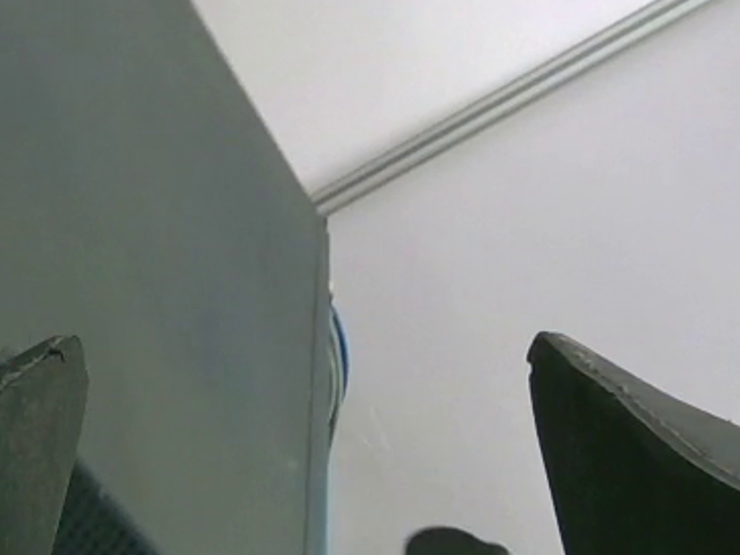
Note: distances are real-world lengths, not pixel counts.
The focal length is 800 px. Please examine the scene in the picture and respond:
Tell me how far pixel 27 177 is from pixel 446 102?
0.829 meters

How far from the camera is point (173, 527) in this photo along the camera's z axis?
0.263 m

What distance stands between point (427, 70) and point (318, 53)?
6.70 inches

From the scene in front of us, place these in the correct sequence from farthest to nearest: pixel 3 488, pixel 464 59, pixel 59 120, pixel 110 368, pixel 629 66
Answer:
pixel 629 66, pixel 464 59, pixel 59 120, pixel 110 368, pixel 3 488

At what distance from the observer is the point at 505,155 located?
1068 millimetres

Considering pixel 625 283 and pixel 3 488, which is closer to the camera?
pixel 3 488

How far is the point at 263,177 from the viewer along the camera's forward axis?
554 millimetres

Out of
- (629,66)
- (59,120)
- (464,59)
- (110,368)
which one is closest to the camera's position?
(110,368)

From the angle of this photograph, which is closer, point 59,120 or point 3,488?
point 3,488

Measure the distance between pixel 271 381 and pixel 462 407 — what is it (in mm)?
659

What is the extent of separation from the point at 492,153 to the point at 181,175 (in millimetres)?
725

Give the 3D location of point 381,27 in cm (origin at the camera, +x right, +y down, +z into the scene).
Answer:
(1.1, -26.1, 82.5)

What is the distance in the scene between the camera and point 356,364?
109.1 centimetres

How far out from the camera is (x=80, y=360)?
14.6 centimetres

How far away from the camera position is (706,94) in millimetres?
993

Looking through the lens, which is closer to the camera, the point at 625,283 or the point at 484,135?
the point at 625,283

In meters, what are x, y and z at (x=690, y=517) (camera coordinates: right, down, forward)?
(0.034, 0.026, 0.090)

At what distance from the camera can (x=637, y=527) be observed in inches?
4.10

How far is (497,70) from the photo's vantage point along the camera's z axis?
3.329 ft

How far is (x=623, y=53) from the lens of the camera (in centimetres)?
103.5

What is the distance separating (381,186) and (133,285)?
827 mm

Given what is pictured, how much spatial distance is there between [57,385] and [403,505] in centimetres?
95.3

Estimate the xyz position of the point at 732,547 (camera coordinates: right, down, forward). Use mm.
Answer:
(35, 26, 81)
